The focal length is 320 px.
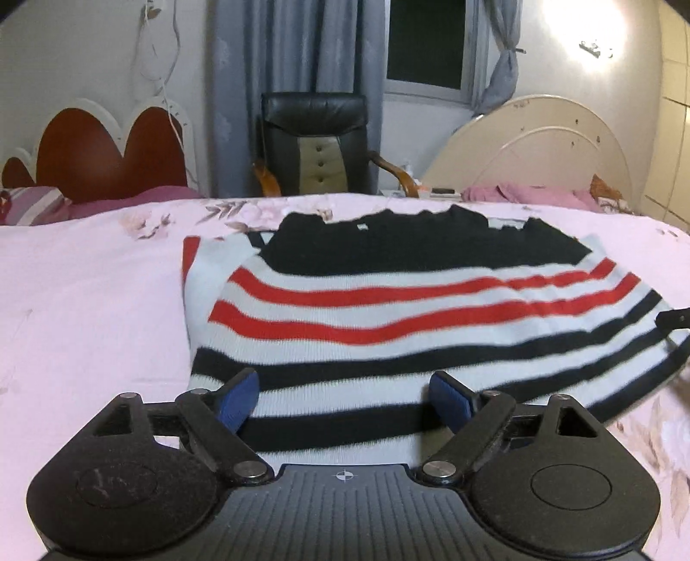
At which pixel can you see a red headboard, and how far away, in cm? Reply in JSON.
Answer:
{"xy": [108, 156], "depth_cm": 112.4}

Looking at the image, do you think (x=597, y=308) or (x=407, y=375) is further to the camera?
(x=597, y=308)

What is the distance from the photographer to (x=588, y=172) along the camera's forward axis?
157.8 cm

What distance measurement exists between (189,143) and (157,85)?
36.2 cm

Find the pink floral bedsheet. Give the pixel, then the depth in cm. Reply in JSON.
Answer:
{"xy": [86, 294], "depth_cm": 22.0}

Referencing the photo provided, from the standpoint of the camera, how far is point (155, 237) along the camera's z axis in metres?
0.300

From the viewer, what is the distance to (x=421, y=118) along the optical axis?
1432 millimetres

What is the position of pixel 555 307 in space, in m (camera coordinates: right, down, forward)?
(0.167, 0.006, 0.215)

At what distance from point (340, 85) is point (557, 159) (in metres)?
1.365

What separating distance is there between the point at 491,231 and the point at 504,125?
1512mm

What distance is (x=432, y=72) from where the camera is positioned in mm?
1319

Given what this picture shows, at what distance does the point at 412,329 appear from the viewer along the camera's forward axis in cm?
19.2

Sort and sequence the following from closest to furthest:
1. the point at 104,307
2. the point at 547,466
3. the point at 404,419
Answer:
1. the point at 547,466
2. the point at 404,419
3. the point at 104,307

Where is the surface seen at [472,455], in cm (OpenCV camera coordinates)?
(3.1, 3.8, 6.7)

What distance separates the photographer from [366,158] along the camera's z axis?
50.15 inches

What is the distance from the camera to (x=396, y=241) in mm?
302

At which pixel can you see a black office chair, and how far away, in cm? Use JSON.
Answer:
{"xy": [315, 143], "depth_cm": 116.7}

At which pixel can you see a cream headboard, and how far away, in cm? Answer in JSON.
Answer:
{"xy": [539, 143], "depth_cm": 144.9}

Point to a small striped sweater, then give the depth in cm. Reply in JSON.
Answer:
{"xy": [367, 319], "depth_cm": 19.9}

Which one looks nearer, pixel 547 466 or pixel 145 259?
pixel 547 466

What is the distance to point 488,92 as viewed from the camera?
1299mm

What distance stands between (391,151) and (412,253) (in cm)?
142.1
